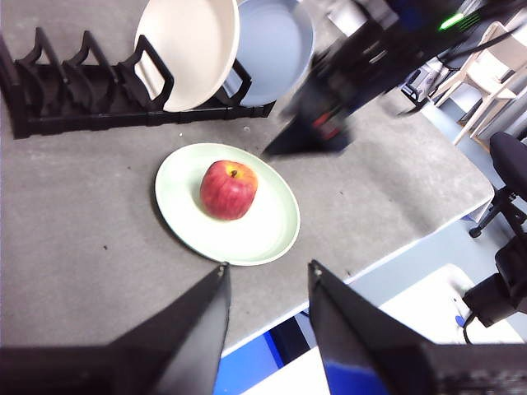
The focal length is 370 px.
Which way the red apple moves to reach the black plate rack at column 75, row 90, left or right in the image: left.
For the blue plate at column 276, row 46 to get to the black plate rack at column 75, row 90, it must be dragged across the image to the left.
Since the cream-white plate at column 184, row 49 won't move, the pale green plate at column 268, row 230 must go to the left in the image to meet it.
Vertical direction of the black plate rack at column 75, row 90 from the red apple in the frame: up
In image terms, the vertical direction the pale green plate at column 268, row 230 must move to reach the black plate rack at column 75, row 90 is up.
